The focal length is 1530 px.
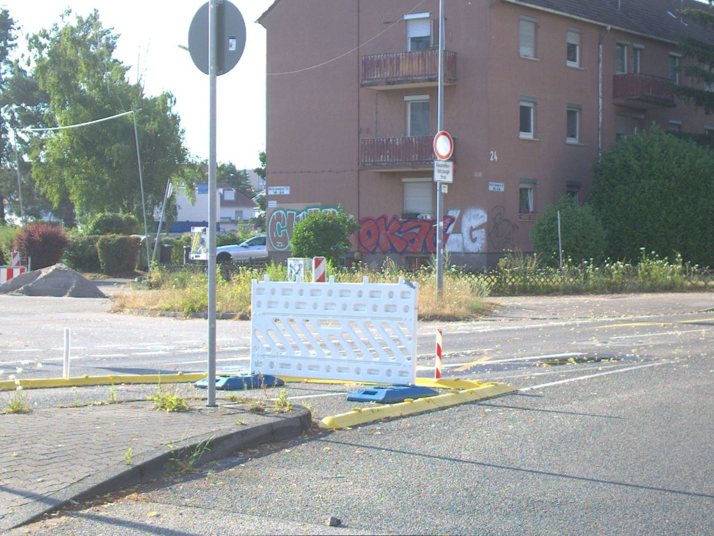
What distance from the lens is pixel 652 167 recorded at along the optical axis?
169 feet

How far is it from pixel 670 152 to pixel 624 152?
5.82ft

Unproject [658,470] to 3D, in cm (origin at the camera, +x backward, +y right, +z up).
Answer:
(-1001, 197, -131)

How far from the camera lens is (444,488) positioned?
921 cm

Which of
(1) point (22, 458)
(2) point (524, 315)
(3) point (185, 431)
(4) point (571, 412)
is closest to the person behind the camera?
(1) point (22, 458)

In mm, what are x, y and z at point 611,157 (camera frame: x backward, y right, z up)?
(-52970, 8821, 3778)

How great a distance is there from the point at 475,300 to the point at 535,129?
70.6 ft

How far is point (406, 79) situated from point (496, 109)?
3.19 m

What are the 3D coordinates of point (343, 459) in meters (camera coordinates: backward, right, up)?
(-10.29, -0.09, -1.28)

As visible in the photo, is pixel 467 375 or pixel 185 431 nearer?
pixel 185 431

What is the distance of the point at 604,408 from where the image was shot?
1371 cm

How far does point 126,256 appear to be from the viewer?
5797 cm

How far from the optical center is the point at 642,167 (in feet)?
170

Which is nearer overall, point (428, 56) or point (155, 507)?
point (155, 507)

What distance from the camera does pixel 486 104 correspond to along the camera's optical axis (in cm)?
5062

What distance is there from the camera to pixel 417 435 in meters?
11.5

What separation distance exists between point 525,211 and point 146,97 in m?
32.1

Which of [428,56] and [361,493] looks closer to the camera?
[361,493]

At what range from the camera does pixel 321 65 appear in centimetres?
5451

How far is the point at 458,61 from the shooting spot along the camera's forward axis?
50368 mm

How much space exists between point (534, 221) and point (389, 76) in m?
6.95

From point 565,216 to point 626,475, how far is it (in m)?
38.7

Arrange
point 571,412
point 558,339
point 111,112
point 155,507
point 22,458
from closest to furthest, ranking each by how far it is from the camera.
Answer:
point 155,507
point 22,458
point 571,412
point 558,339
point 111,112
